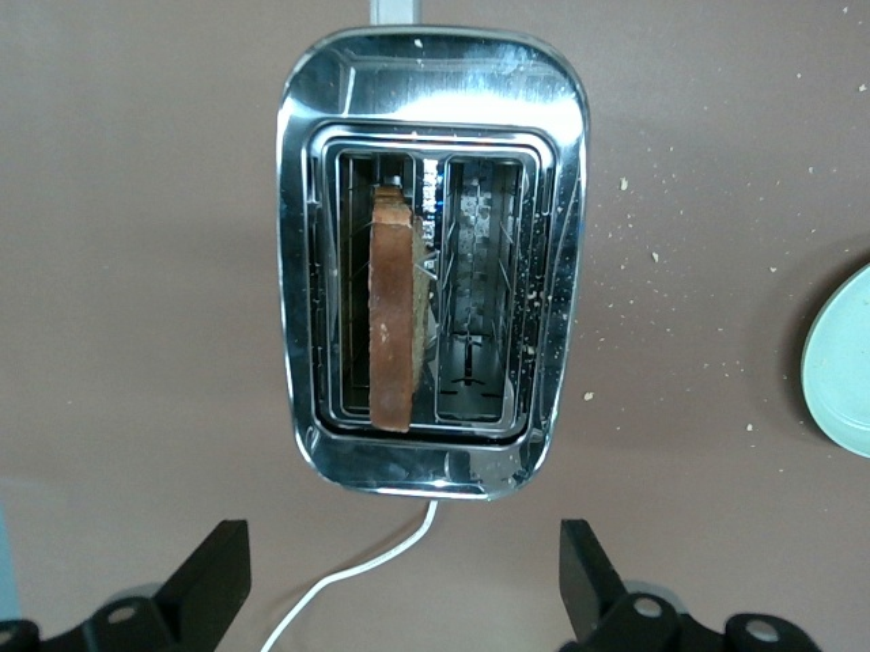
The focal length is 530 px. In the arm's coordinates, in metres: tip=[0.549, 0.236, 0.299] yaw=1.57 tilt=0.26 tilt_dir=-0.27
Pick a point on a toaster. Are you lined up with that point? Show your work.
Toaster: pixel (432, 264)
Where the gripper would land: (436, 370)
Offset right in the image ~ -0.001 m
Offset up in the image ~ 0.058 m
Image right, in the arm's axes = (cos(yaw), sin(yaw)) = (cos(1.57), sin(1.57)) = (0.001, 1.000)
Image up, in the arm's axes = (-sin(yaw), cos(yaw)) = (-1.000, 0.001)
Move = offset right * image right + offset up * image up = -0.001 * (0.001, 1.000) + 0.058 * (-1.000, 0.001) = (-0.058, -0.001) m
New position = tip + move = (0.549, 0.236) + (-0.058, -0.001) = (0.491, 0.235) m
Distance to move = sqrt((-0.058)**2 + (-0.001)**2) = 0.058 m
Lined up (within 0.02 m)? 0.058 >= 0.02, so no
